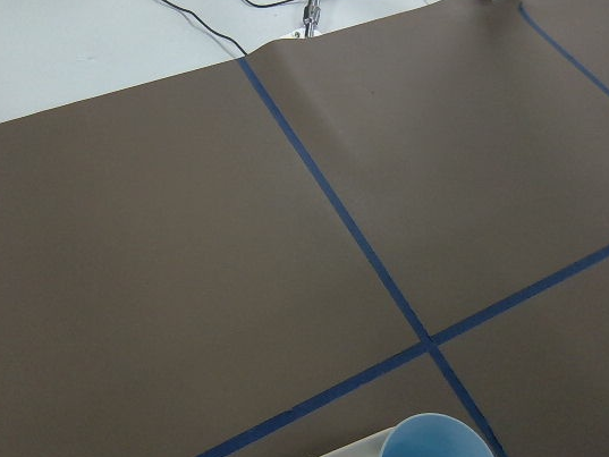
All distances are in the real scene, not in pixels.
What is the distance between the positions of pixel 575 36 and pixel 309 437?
0.635 meters

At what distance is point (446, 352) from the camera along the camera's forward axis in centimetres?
45.6

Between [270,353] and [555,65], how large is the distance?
20.68 inches

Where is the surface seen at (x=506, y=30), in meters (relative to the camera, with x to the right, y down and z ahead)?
(0.270, -0.265, 0.710)

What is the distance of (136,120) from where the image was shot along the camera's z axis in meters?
0.566

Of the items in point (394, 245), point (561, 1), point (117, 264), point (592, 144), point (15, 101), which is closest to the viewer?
point (117, 264)

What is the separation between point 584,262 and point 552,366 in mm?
123

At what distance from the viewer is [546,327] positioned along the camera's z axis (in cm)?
47.7

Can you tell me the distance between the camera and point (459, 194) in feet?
1.809

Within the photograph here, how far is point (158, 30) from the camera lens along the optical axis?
81.2 centimetres

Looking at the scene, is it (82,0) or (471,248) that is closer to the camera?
(471,248)

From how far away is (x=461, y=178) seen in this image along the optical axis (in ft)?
1.847

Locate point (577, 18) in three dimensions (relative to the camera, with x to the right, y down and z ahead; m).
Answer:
(0.381, -0.293, 0.740)

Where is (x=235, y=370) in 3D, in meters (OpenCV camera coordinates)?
(-0.057, 0.116, 0.430)

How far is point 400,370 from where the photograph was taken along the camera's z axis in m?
0.443

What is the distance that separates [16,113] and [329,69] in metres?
0.418

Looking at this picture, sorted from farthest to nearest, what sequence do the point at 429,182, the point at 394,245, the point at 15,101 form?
1. the point at 15,101
2. the point at 429,182
3. the point at 394,245

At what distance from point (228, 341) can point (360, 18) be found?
638 millimetres

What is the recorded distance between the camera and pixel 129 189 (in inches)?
20.36

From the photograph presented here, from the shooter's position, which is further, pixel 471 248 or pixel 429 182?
pixel 429 182

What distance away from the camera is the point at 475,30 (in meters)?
0.704

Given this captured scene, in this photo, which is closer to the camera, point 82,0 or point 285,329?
point 285,329

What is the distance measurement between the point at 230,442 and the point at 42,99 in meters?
0.549
